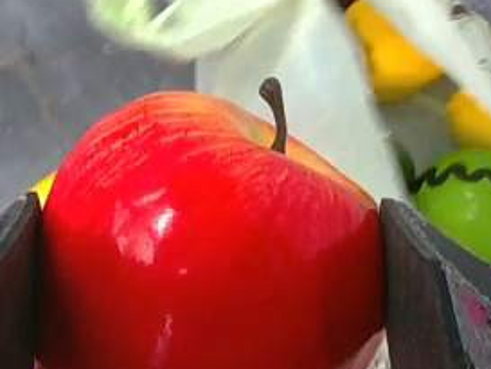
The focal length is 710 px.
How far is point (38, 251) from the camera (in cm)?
13.2
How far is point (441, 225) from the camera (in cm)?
42.1
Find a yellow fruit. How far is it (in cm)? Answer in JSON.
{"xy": [400, 72], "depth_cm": 47.1}
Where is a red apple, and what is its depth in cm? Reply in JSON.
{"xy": [213, 301], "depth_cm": 11.8}
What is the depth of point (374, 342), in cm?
14.1
